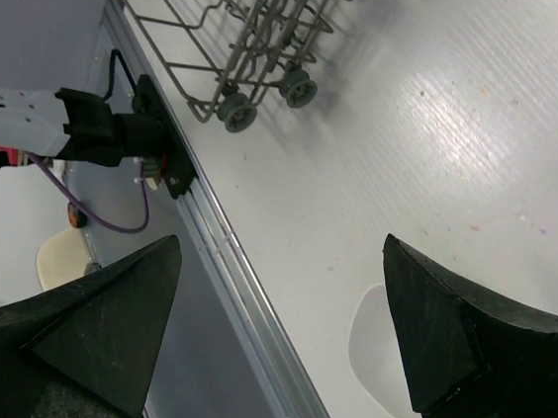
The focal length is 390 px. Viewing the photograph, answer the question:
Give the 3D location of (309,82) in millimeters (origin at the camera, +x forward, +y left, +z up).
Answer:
(326, -26, 107)

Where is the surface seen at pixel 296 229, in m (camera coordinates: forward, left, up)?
(0.402, -0.018, -0.021)

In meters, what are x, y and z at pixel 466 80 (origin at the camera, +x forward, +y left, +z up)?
(0.255, -0.127, 0.087)

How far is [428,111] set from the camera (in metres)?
0.28

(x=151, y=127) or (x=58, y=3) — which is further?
(x=58, y=3)

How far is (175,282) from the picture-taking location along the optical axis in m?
0.15

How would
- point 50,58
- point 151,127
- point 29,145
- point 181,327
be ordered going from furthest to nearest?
point 50,58 > point 181,327 > point 151,127 > point 29,145

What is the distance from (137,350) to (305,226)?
28.9cm

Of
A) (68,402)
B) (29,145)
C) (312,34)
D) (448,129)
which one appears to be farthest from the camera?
(29,145)

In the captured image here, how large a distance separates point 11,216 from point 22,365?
6.913ft

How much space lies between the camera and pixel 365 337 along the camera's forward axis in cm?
30.9

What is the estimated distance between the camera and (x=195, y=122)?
519 millimetres

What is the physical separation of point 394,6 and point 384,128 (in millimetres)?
92

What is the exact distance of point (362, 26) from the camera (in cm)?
31.0

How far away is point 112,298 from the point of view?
0.10 m

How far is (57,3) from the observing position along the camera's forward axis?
0.65 metres

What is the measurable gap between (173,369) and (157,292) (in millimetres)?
625

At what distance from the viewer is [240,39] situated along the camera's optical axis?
0.928ft

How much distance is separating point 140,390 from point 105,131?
1.437ft

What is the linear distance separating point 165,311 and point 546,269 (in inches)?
9.00

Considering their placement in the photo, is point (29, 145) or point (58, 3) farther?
point (58, 3)

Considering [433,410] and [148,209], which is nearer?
[433,410]

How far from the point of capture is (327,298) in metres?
0.38
